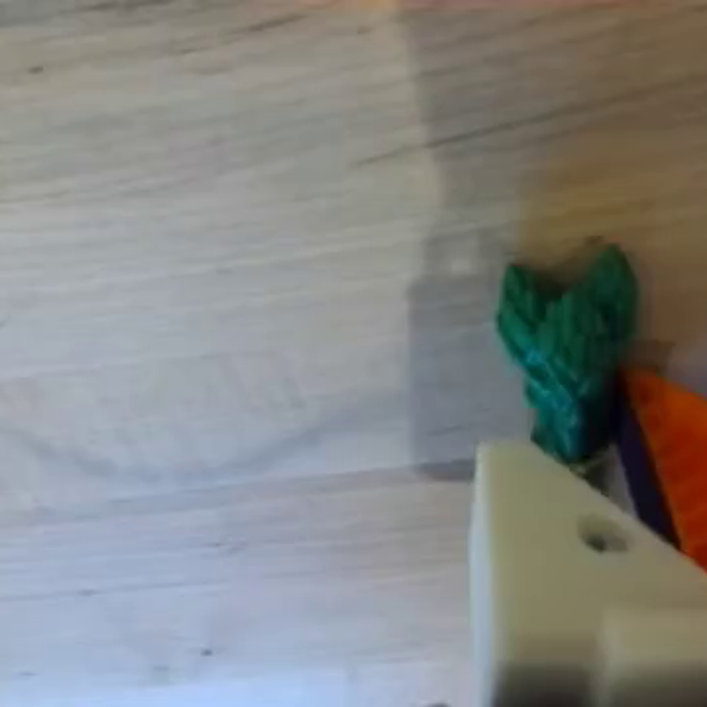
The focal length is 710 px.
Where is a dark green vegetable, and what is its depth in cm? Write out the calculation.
Location: (570, 346)
Opposite edges: (563, 289), (596, 453)
Apparent size = sqrt((596 - 563)^2 + (453 - 289)^2) = 167 px
Physical size ≈ 4.5 cm
Distance = focal length * physical size / apparent size = 710 * 4.5 / 167 = 19.1 cm
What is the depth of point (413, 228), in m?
0.17
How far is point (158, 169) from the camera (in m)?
0.17
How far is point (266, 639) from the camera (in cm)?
25.5
